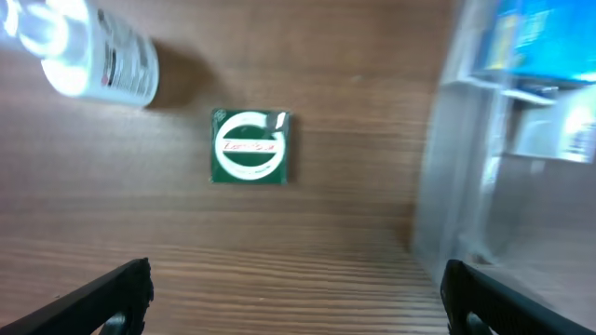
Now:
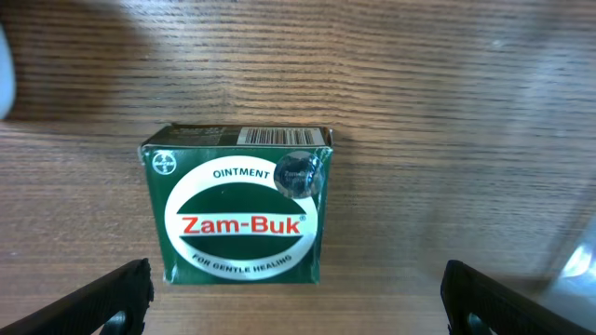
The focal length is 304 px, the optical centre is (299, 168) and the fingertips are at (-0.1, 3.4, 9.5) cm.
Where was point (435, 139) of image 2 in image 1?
[339, 118]
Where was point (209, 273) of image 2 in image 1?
[232, 174]
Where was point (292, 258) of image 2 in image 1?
[271, 166]
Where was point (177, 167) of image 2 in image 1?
[225, 116]
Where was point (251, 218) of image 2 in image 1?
[254, 142]
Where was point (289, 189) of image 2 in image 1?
[271, 128]
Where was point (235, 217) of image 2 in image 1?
[246, 141]
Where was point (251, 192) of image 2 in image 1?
[255, 129]
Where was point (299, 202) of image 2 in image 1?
[275, 134]
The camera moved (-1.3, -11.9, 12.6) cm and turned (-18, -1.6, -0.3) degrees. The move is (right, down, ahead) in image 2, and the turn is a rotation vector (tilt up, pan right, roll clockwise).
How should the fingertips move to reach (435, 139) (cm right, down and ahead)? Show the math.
Same point in image 1: (339, 118)
Lens distortion: small
With the camera's turn undone = (339, 118) rotated by (18, 1.6, 0.3) degrees = (353, 11)
Disparity in y = 11 - 139 = -128 px
Pixels from centre = 11 - 168 = -157 px
Depth = (focal length · move down - pixels from centre · move ahead) / disparity = (304 · (-11.9) - (-157) · 12.6) / (-128) = (-3617.6 - (-1978.2)) / (-128) = -1639.4 / (-128) = 12.8 cm
Right of the camera = (x - centre x) · depth / focal length = (435 - 299) · 12.8 / 304 = 5.7 cm
Down from the camera = (y - centre y) · depth / focal length = (139 - 168) · 12.8 / 304 = -1.2 cm
From the fingertips = (right, down, depth) - fingertips = (5.7, -1.2, 12.8) - (-0.1, 3.4, 9.5) = (5.8, -4.6, 3.3) cm
If I closed now, would that point be between the fingertips? no
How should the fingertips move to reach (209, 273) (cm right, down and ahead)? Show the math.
Same point in image 1: (232, 174)
Lens distortion: small
With the camera's turn undone = (232, 174) rotated by (18, 1.6, 0.3) degrees = (238, 76)
Disparity in y = 76 - 273 = -197 px
Pixels from centre = 76 - 168 = -92 px
Depth = (focal length · move down - pixels from centre · move ahead) / disparity = (304 · (-11.9) - (-92) · 12.6) / (-197) = (-3617.6 - (-1159.2)) / (-197) = -2458.4 / (-197) = 12.5 cm
Right of the camera = (x - centre x) · depth / focal length = (209 - 299) · 12.5 / 304 = -3.7 cm
Down from the camera = (y - centre y) · depth / focal length = (273 - 168) · 12.5 / 304 = 4.3 cm
From the fingertips = (right, down, depth) - fingertips = (-3.7, 4.3, 12.5) - (-0.1, 3.4, 9.5) = (-3.6, 0.9, 3.0) cm
If I closed now, would that point be between the fingertips? no
